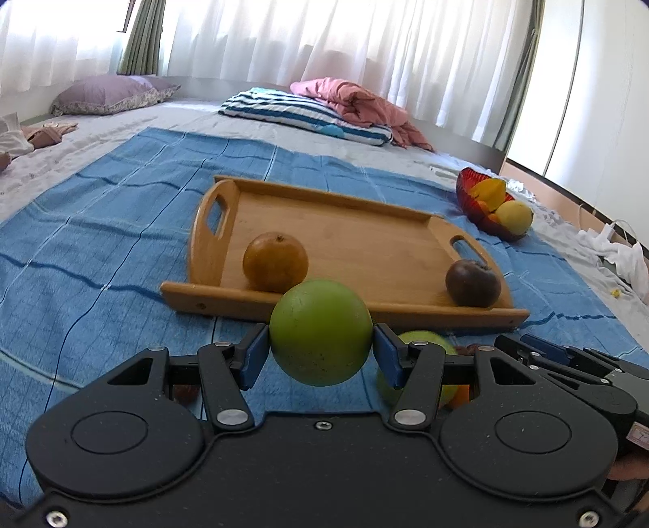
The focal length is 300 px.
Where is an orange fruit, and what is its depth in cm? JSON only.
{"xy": [275, 262], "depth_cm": 22.9}
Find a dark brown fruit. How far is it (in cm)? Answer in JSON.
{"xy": [472, 283], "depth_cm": 28.3}
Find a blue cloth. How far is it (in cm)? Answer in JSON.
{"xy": [101, 227], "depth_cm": 26.7}
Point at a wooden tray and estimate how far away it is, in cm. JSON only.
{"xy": [345, 227], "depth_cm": 39.9}
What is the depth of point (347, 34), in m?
1.352
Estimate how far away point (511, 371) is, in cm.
7.7
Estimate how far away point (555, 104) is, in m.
1.132
